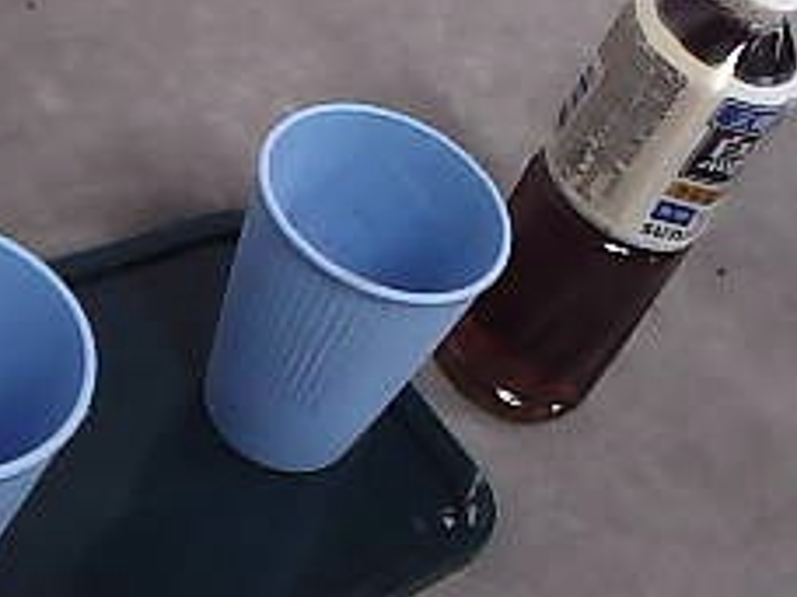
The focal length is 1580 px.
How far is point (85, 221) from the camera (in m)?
0.60
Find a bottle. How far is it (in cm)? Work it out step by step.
Location: (690, 82)
Edge pixels: (563, 113), (709, 215)
Apparent size = √((709 - 563)² + (215 - 113)²) = 178 px
Actual size ≈ 5.9 cm
Distance from the camera = focal length · actual size / apparent size = 1580 · 5.9 / 178 = 52.4 cm
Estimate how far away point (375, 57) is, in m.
0.75
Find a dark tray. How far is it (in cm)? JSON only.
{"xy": [169, 570], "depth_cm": 49.6}
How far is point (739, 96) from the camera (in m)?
0.48
